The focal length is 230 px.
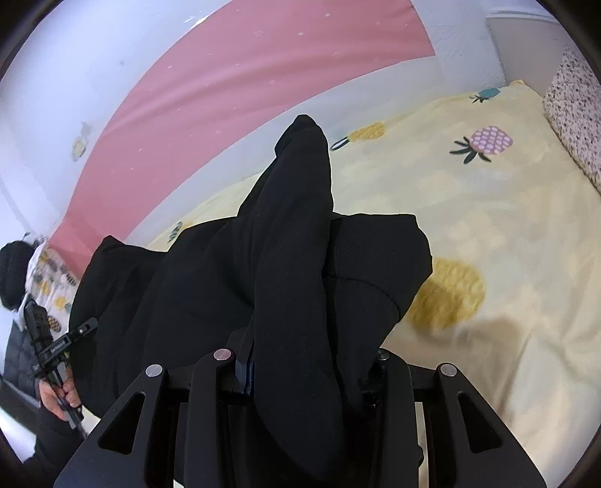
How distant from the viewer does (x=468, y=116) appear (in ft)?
1.419

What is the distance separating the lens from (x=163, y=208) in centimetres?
89.6

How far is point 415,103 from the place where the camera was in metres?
0.576

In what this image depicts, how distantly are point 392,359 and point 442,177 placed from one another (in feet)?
1.421

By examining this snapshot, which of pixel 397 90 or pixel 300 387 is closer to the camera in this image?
pixel 300 387

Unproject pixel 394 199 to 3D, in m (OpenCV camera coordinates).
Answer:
(0.183, -0.101, 0.406)

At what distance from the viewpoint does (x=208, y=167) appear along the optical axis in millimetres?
775

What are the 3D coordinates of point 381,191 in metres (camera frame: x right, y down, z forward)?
(0.168, -0.123, 0.437)

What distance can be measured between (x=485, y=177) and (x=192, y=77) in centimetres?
85.4

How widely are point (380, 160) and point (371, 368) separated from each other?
536 millimetres

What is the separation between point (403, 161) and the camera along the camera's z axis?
46.3 centimetres

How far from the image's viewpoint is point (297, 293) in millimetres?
90

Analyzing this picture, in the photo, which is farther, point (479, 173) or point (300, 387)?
point (479, 173)

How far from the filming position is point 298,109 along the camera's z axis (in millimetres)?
634

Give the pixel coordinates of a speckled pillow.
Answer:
(574, 119)

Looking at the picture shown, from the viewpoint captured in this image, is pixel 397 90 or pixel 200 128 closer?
pixel 397 90

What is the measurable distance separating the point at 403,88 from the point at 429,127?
7.58 inches

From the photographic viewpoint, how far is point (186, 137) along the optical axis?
2.258ft
